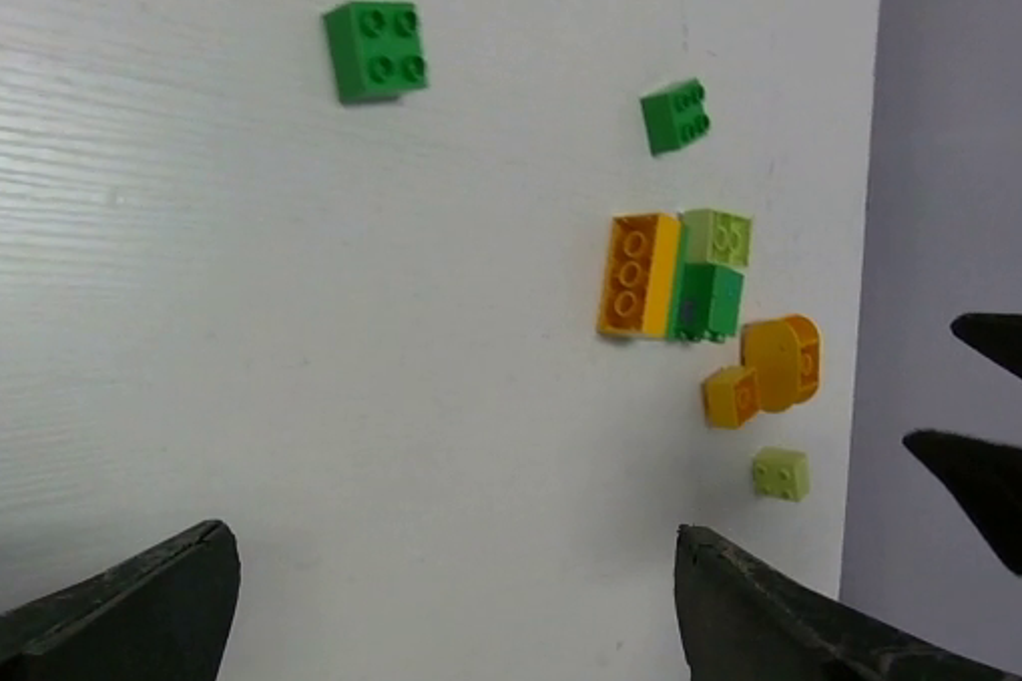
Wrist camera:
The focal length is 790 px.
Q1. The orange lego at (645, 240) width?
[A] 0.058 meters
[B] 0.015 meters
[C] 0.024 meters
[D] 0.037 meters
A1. D

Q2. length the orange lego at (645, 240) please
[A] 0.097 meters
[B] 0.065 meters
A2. B

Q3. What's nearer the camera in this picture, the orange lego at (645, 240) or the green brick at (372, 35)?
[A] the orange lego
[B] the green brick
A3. B

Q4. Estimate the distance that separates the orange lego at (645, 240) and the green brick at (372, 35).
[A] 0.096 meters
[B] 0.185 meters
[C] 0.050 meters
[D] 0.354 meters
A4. B

